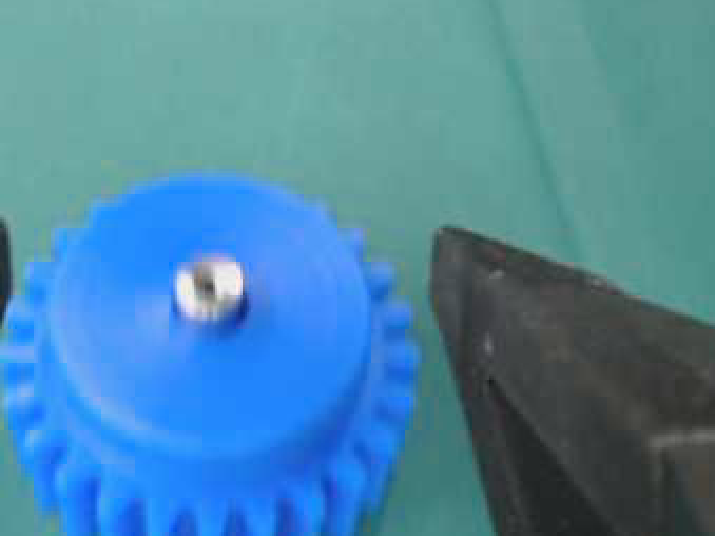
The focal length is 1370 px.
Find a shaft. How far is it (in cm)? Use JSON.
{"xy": [209, 290], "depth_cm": 24.5}
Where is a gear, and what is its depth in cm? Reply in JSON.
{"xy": [205, 385], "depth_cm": 23.9}
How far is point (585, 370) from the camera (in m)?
0.115
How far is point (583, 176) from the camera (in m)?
0.321
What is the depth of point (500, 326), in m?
0.140
